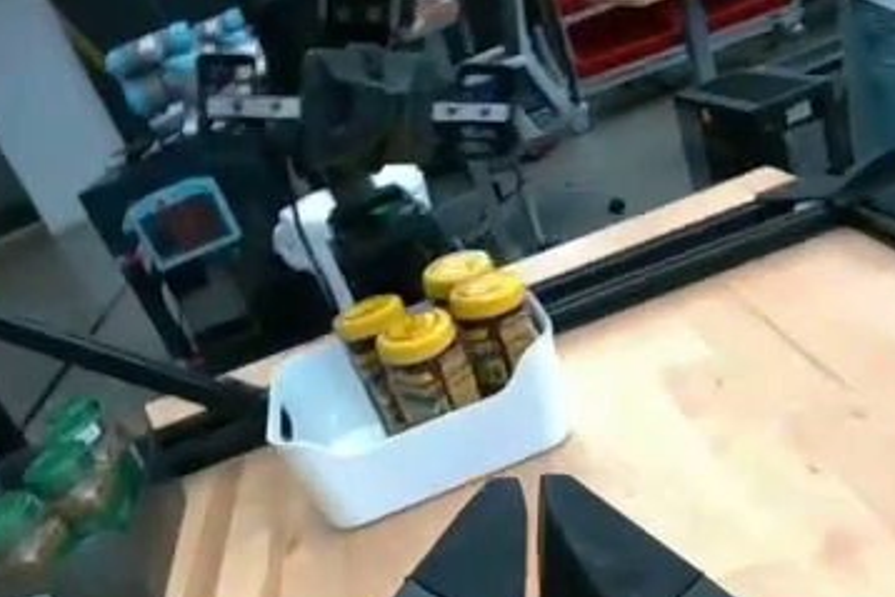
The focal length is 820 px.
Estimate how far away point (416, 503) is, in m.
0.536
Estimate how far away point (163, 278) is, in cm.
267.4
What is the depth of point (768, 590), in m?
0.382
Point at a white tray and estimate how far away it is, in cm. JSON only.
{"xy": [371, 473], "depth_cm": 51.8}
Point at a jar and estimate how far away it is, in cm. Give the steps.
Position in the image: (421, 350)
Edge pixels: (408, 316), (444, 412)
Apparent span = √((444 - 408)² + (412 - 316)²) = 103 px
Physical span ≈ 6.4 cm
Distance from the camera = focal length · physical span / apparent span = 820 · 6.4 / 103 = 51.0 cm
